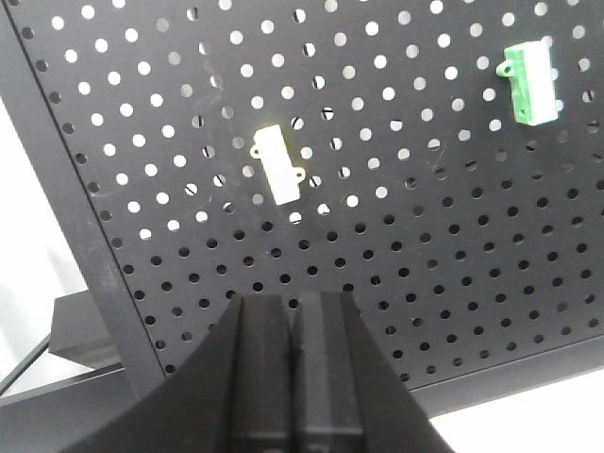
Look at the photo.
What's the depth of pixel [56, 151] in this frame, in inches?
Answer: 8.9 in
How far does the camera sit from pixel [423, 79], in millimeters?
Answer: 227 mm
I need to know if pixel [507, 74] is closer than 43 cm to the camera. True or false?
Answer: True
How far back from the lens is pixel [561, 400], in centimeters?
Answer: 26.9 cm
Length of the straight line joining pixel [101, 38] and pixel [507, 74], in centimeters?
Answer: 18.9 cm
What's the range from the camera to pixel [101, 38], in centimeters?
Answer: 22.1 cm
